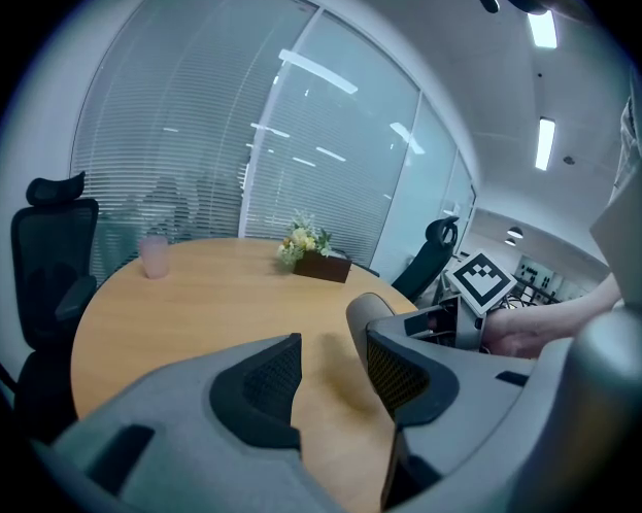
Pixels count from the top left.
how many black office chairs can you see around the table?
Two
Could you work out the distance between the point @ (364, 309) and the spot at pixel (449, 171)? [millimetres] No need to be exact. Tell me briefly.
About 2376 mm apart.
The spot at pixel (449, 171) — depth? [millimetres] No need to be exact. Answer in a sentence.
The camera is 1511 mm from the spot at pixel (449, 171).
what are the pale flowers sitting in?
A dark brown rectangular planter
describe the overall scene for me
An office or meeting room with a light wood table in front of glass panels with blinds behind them. The table holds a few items, and black office chairs stand around it. Gripper jaws fill the foreground, and someone's hand and arm show at the right.
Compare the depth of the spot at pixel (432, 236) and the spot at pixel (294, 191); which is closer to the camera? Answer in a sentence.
The spot at pixel (432, 236) is nearer.
